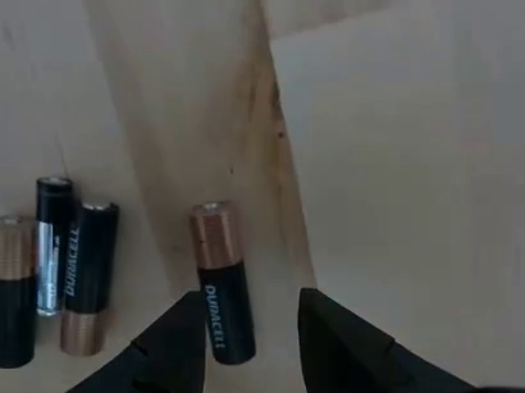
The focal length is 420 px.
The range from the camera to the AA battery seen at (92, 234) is 121 millimetres.
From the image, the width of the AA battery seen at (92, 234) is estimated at 13 millimetres.
